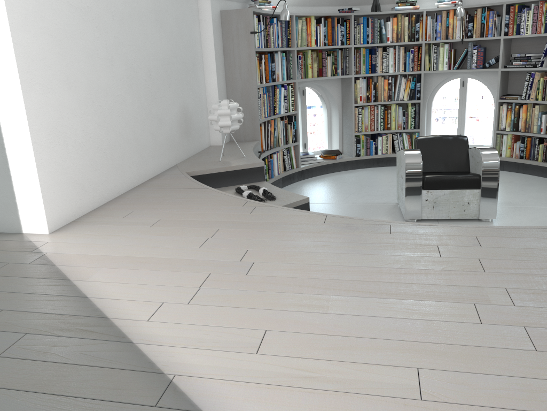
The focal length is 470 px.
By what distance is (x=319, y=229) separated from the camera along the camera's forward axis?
8.00 feet

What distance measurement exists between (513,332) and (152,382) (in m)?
1.11

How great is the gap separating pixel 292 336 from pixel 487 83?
19.6ft

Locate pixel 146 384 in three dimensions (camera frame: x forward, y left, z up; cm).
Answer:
(133, 36, -54)

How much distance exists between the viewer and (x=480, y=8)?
5844 millimetres

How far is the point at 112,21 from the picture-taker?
10.4 feet

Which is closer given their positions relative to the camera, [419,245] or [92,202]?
[419,245]

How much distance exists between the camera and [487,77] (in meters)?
6.29

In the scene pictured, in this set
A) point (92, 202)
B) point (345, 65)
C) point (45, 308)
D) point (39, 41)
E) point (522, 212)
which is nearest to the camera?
point (45, 308)

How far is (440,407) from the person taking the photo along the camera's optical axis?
1.19 metres

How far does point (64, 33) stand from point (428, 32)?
15.8 ft

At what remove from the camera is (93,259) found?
2219 millimetres

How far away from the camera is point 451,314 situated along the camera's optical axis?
5.25 ft

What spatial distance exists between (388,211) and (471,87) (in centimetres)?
2716

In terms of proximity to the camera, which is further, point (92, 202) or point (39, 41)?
point (92, 202)

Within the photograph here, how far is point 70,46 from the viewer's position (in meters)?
2.76

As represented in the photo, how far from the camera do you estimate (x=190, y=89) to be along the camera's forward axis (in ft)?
14.8

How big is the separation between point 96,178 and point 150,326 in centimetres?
166

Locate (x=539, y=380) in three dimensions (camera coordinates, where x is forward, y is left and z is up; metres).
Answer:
(1.26, -0.71, -0.50)

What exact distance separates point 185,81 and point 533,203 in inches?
144

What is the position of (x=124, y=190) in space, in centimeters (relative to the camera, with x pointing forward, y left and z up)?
(336, 105, 1)

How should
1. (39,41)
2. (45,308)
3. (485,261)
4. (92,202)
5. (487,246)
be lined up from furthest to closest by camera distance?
(92,202)
(39,41)
(487,246)
(485,261)
(45,308)

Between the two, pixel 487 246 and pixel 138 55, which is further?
pixel 138 55
